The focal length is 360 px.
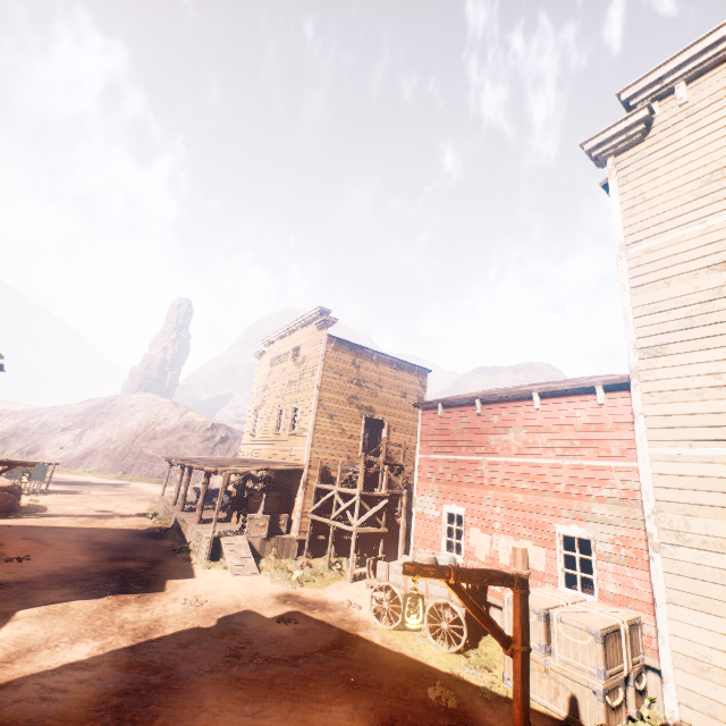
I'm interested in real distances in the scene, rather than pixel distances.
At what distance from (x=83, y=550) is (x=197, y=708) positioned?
11.7m

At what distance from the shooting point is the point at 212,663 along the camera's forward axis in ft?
24.9

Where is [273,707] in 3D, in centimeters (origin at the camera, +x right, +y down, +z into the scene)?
(-158, 612, 645)

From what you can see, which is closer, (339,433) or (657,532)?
(657,532)

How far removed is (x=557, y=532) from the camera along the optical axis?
9820 mm

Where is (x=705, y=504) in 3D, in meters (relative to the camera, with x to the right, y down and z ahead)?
(5.30, 2.19, 5.62)

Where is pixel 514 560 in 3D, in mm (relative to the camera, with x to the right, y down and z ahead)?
(2017, 2637, 4836)

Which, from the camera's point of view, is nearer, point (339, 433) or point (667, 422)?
point (667, 422)

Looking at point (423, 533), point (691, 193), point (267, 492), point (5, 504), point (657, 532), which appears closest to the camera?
point (657, 532)

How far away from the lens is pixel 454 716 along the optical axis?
6766 millimetres

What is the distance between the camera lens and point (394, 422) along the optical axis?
21.8 m

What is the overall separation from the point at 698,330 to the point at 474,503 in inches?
319

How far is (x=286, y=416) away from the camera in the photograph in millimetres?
21141

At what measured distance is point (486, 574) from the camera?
468 centimetres

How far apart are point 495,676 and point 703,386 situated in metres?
7.63

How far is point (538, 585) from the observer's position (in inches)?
390

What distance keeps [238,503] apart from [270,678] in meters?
12.7

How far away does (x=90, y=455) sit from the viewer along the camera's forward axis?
52.9 metres

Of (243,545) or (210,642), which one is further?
(243,545)

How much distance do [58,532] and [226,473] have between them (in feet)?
28.8

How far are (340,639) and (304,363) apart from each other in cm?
1401

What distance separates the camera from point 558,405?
10719 millimetres

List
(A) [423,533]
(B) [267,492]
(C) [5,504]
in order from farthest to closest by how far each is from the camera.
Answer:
1. (C) [5,504]
2. (B) [267,492]
3. (A) [423,533]
